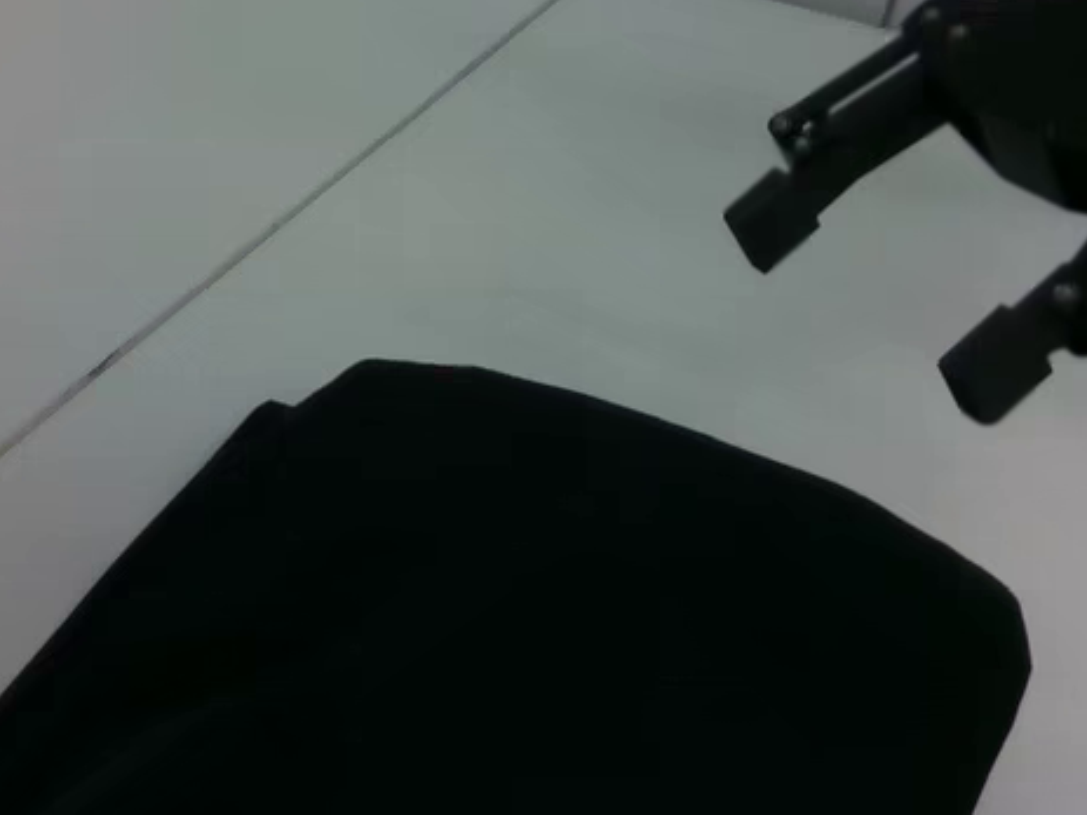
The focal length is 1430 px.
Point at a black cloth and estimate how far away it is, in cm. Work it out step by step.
Location: (444, 590)
Edge pixels: (95, 588), (1003, 588)
Size in the image = 1003 - 95 = 908 px
Actual size ~ 25.2 cm
Distance = focal length * actual size / size in the image = 1430 * 25.2 / 908 = 39.7 cm
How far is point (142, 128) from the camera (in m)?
0.601
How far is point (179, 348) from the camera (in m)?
0.481
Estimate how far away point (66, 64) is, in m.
0.641
